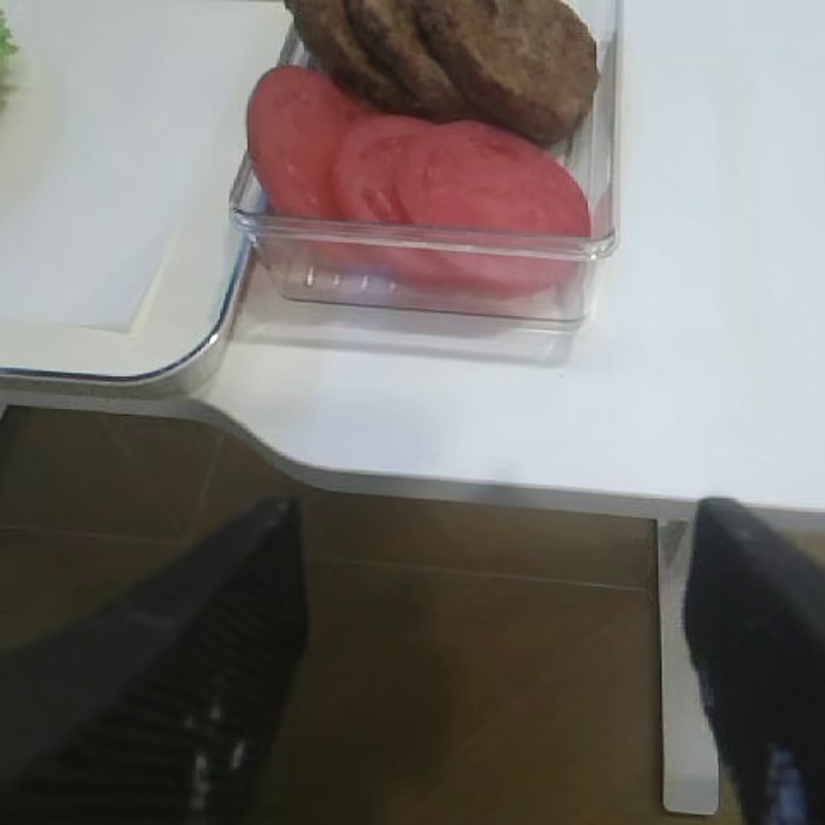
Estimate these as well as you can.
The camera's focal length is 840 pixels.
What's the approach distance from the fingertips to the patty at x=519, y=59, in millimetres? Looks like 268mm.
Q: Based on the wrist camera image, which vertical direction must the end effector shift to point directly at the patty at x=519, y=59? Up.
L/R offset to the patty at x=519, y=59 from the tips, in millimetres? Looks like 10mm to the right.
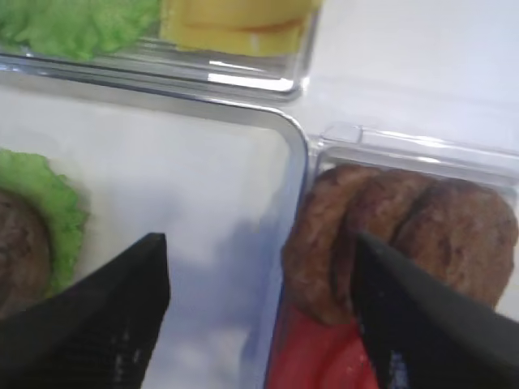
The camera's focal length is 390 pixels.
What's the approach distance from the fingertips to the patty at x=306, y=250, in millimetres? Looks like 59mm.
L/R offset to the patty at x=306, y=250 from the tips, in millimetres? Looks like 22mm to the right.
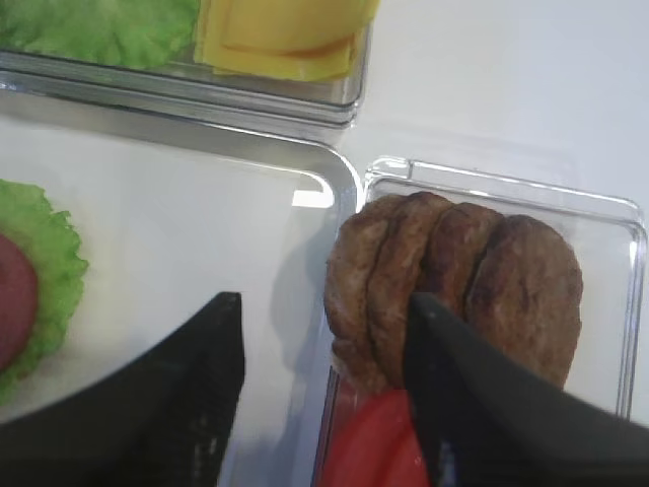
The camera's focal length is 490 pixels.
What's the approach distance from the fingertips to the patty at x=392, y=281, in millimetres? Looks like 80mm.
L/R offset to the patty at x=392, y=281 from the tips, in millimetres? Looks like 29mm to the right.
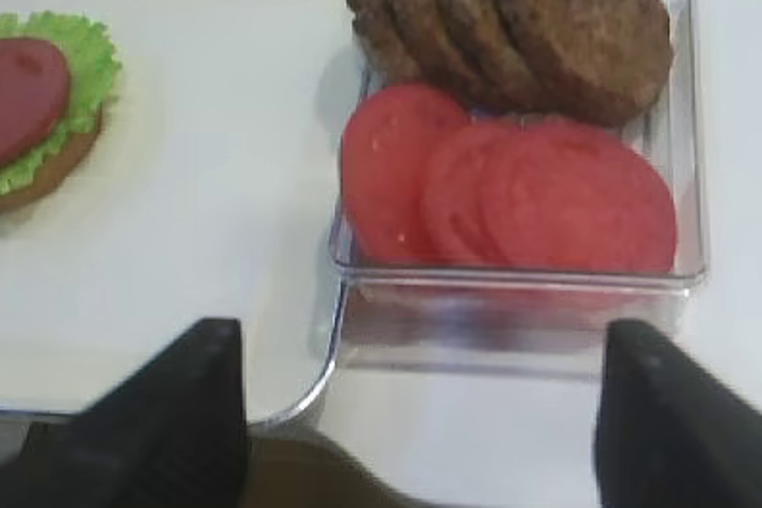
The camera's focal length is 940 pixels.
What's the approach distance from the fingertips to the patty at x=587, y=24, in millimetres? Looks like 285mm.
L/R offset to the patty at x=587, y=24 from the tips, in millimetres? Looks like 70mm to the right.
